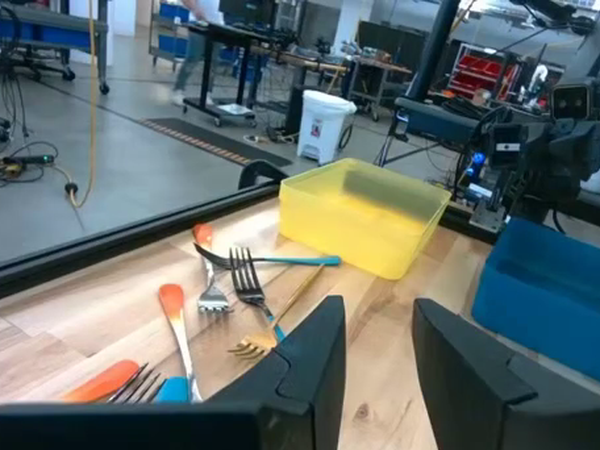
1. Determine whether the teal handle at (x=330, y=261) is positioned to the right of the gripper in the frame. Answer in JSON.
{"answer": false}
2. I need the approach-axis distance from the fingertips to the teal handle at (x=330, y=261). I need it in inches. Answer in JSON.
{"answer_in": 14.2}
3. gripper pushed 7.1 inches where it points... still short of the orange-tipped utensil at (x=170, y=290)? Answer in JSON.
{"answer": true}
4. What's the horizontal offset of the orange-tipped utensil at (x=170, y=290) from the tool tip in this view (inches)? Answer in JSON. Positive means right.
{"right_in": -6.5}
